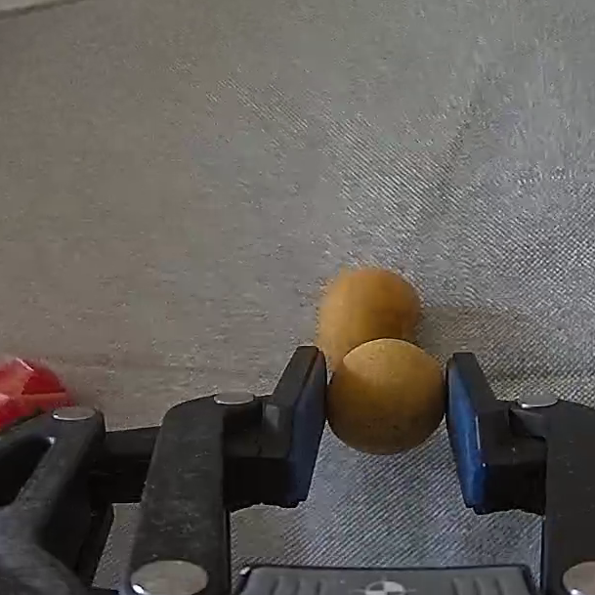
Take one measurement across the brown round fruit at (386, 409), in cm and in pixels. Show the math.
Real size ≈ 2.2 cm
Endpoints: (386, 338), (386, 453)
Apparent size = 453 − 338 = 115 px
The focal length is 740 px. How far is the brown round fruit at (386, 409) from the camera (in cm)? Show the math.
Depth = focal length × real size ÷ apparent size = 740 × 2.2 ÷ 115 = 14.2 cm
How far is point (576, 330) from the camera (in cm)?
18.4
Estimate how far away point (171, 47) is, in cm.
30.8
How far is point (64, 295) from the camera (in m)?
0.229
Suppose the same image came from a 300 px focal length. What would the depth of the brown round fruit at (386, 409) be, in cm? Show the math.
Depth = focal length × real size ÷ apparent size = 300 × 2.2 ÷ 115 = 5.7 cm
